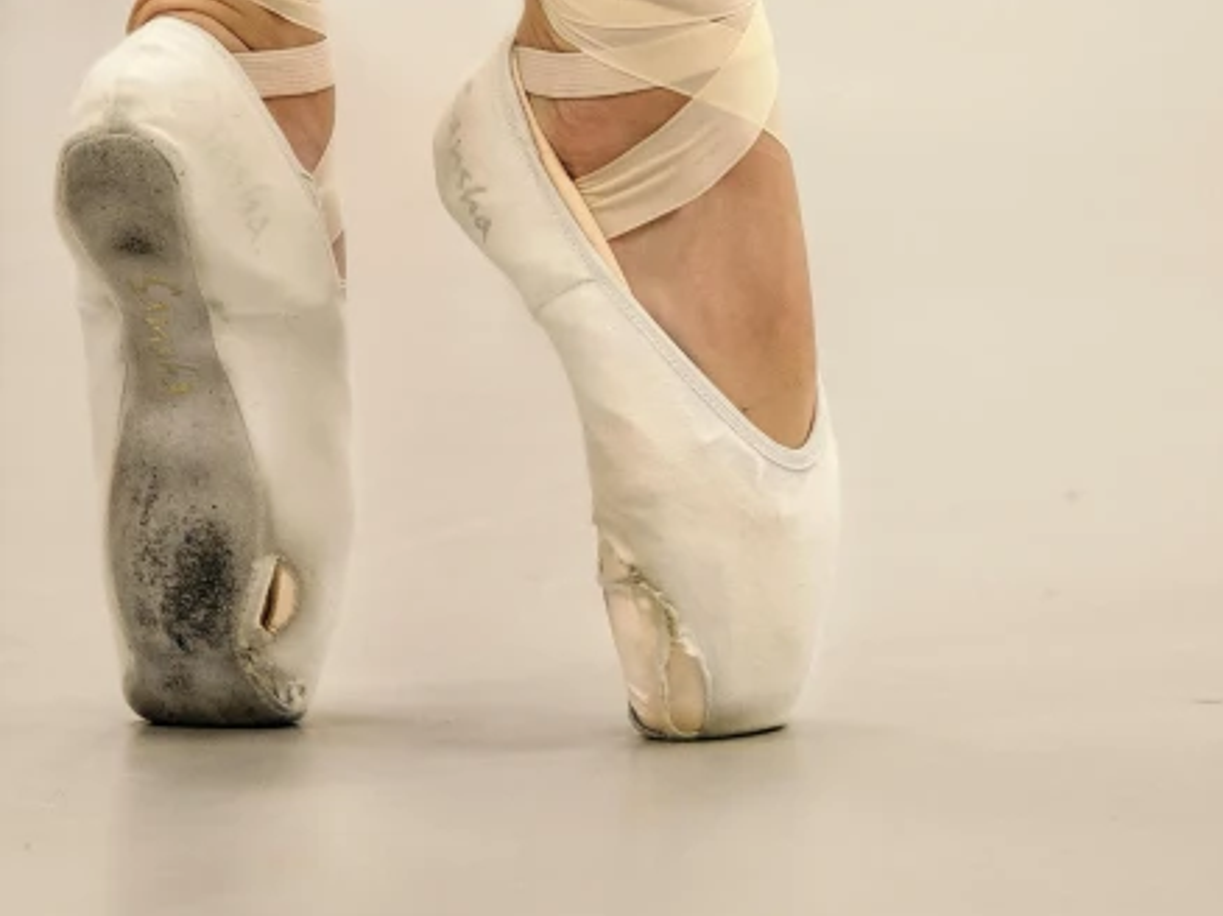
How far is the dirty sole at pixel x=177, y=462 from me, looking through this camera?
approximately 1.36 meters
Estimate the distance between the camera and the spot at x=96, y=152.
approximately 1.32 meters
Could you tell me how far apart the dirty sole at pixel x=177, y=462 and the white pointe shoe at pixel x=654, y=451 really are?
approximately 0.15 meters
How far away from the viewer does the spot at x=710, y=534 sit?
approximately 1.38 meters
Estimate the distance that separates the spot at x=663, y=222 and the spot at x=96, y=152.
approximately 0.19 meters
Has the white pointe shoe at pixel x=654, y=451 got more than 2 meters of space between it and the camera? (yes/no)
no
how far is it the spot at x=526, y=107 to the spot at x=710, y=534
approximately 0.15 meters
How far is the spot at x=663, y=222 from me, looking through this camera?
approximately 1.41 meters
